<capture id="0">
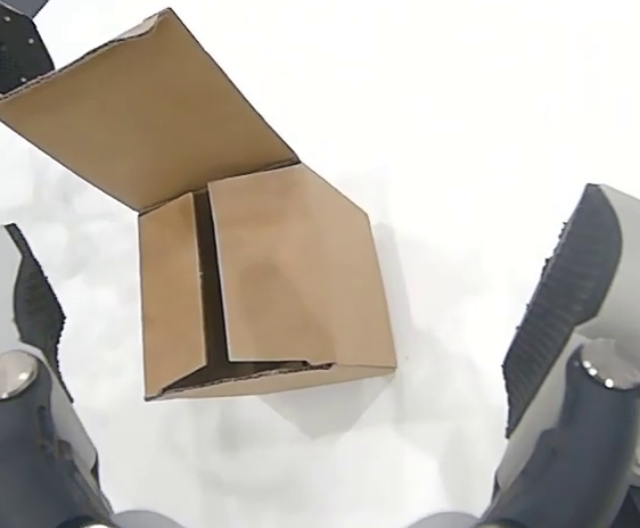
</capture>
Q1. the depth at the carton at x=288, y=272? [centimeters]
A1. 21.0 cm.

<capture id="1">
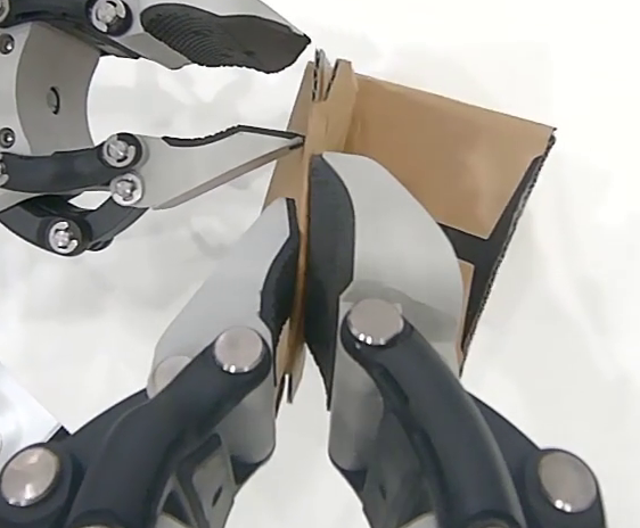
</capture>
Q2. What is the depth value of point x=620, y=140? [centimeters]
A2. 23.7 cm.

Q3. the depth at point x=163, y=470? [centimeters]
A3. 7.3 cm.

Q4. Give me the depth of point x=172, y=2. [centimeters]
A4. 13.8 cm.

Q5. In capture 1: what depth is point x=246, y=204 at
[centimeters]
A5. 28.2 cm.

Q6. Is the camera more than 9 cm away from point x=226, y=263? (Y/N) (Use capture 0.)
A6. Y.

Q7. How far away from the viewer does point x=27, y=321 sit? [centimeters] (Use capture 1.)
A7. 32.0 cm.

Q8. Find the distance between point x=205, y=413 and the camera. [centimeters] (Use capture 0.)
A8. 31.4 cm.

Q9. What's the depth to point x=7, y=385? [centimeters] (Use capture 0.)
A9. 8.7 cm.

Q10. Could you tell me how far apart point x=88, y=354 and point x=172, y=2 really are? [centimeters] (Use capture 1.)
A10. 23.2 cm.

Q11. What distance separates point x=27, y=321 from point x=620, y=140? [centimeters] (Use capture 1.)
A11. 32.3 cm.

